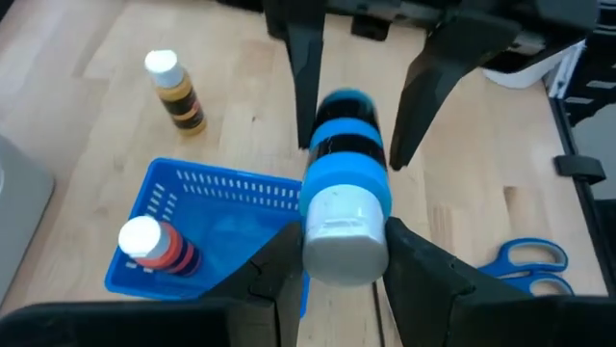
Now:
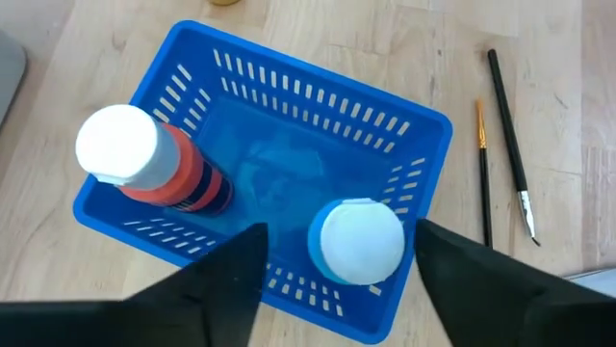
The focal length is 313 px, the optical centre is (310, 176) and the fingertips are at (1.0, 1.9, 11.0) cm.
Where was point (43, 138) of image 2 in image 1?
[65, 235]
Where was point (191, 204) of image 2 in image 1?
[174, 267]
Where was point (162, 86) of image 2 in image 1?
[148, 198]
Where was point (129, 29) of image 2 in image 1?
[126, 156]
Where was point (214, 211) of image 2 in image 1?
[189, 271]
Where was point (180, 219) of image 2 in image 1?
[165, 279]
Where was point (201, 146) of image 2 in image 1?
[175, 227]
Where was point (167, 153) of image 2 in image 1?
[164, 238]
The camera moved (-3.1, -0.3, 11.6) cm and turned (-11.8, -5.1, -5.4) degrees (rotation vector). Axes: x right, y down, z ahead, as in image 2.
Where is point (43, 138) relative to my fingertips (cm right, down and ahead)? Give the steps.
Match in image 1: (65, 235)
Lens distortion: small
Without the rotation = (65, 235) rotated by (11.8, 5.1, 5.4) degrees = (108, 148)
Parallax in x = 108 − 43 = 65 px
Pixels from centre = 108 − 310 = -202 px
Depth = (focal length × move right − pixels from centre × move ahead) / parallax = (313 × (-3.1) − (-202) × 11.6) / 65 = (-970.3 − (-2343.2)) / 65 = 1372.9 / 65 = 21.1 cm
Right of the camera ≈ -18.3 cm
Down from the camera ≈ -2.6 cm
Offset = (right, down, depth) − fingertips = (-18.3, -2.6, 21.1) − (1.0, 1.9, 11.0) = (-19.3, -4.5, 10.1) cm
Between the fingers? no
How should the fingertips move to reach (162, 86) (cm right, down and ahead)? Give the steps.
Match in image 1: (148, 198)
Lens distortion: small
Without the rotation = (148, 198) rotated by (11.8, 5.1, 5.4) degrees = (182, 120)
Parallax in y = 120 − 86 = 34 px
Pixels from centre = 120 − 176 = -56 px
Depth = (focal length × move down − pixels from centre × move ahead) / parallax = (313 × (-0.3) − (-56) × 11.6) / 34 = (-93.9 − (-649.6)) / 34 = 555.7 / 34 = 16.3 cm
Right of the camera ≈ -7.9 cm
Down from the camera ≈ -4.8 cm
Offset = (right, down, depth) − fingertips = (-7.9, -4.8, 16.3) − (1.0, 1.9, 11.0) = (-8.9, -6.7, 5.3) cm
Between the fingers? no
